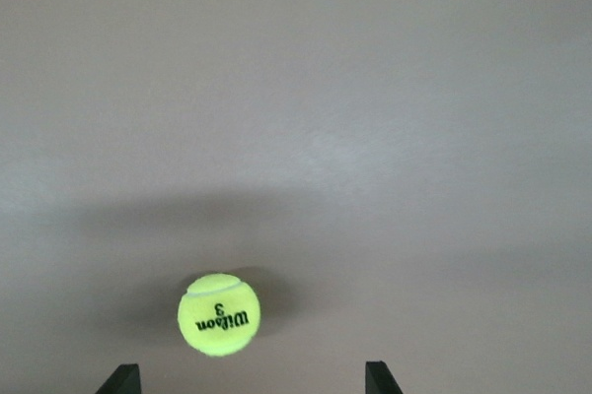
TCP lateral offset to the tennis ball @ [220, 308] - left by 1.3 inches
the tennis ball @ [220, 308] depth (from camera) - 11.7 inches
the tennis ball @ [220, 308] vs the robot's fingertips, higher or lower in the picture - higher
